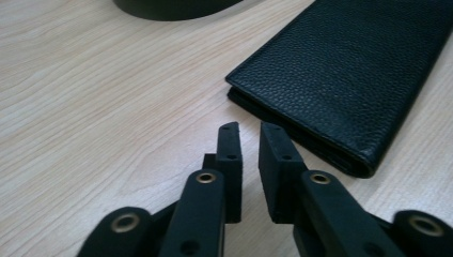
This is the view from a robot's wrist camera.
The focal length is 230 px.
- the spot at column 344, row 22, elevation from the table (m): 0.018
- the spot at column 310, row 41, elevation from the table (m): 0.017
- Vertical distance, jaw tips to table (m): 0.021
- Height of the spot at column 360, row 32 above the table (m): 0.018
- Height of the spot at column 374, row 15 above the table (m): 0.019
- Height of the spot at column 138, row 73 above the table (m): 0.000
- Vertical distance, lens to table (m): 0.120
